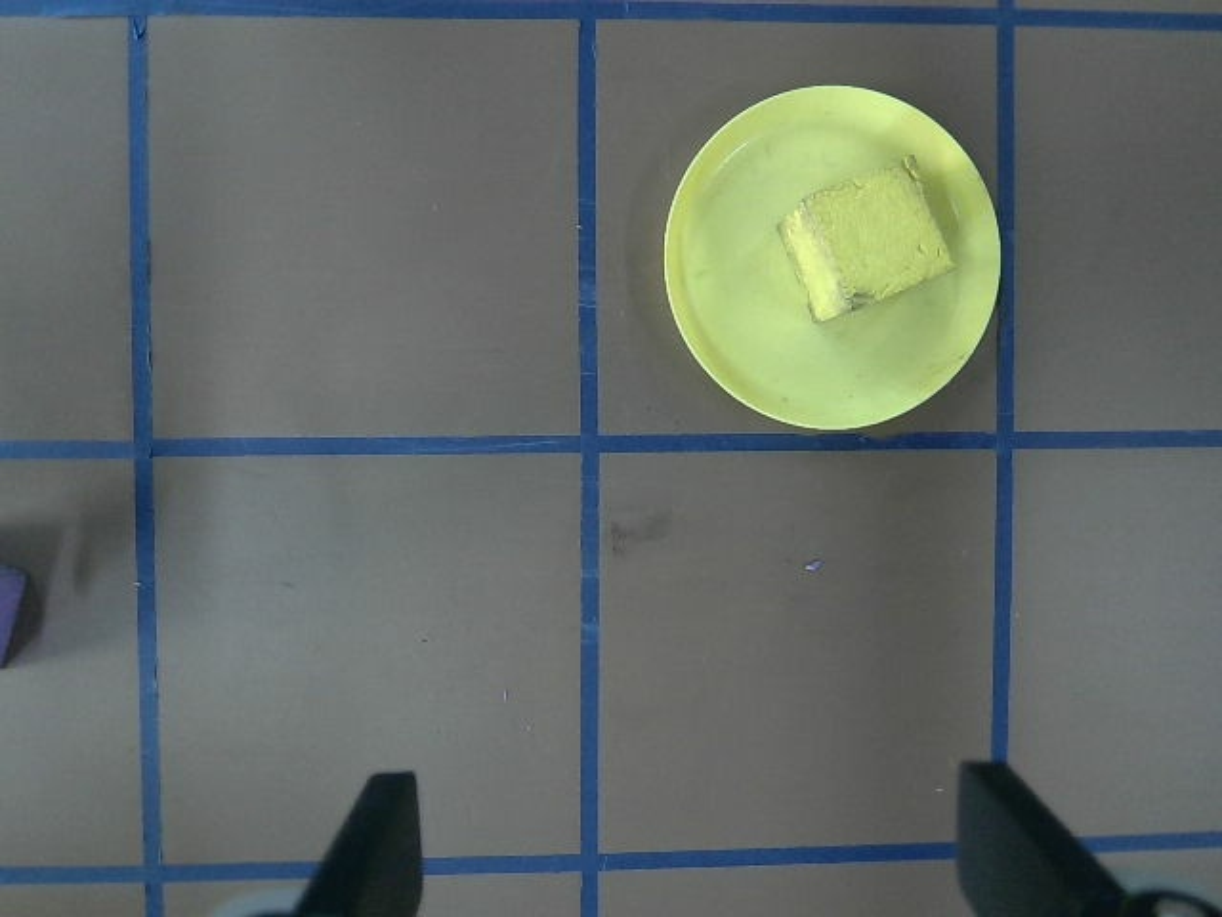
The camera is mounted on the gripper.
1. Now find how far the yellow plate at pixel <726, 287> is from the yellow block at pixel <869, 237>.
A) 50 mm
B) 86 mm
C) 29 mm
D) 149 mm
B)
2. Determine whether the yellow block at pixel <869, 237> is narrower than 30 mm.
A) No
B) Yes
A)
